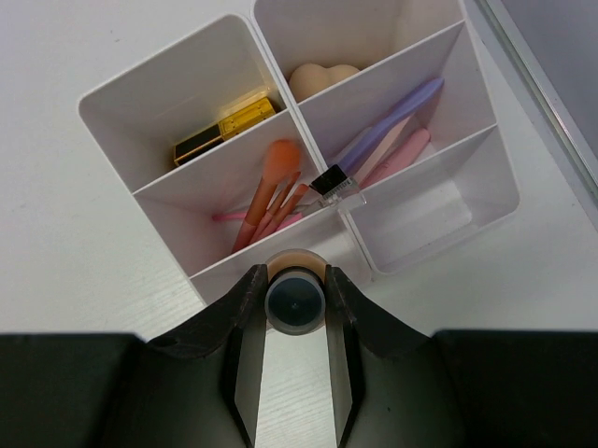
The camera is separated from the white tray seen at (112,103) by 185 millimetres.
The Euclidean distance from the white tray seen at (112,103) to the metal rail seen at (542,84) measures 319 millimetres.
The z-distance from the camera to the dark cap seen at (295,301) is 129 millimetres.
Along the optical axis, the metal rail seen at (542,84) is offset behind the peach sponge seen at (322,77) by 74 millimetres.
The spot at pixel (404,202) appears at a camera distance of 277 millimetres.
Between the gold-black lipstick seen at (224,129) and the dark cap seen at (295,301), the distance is 154 millimetres.
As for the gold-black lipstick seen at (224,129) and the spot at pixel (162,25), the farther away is the spot at pixel (162,25).
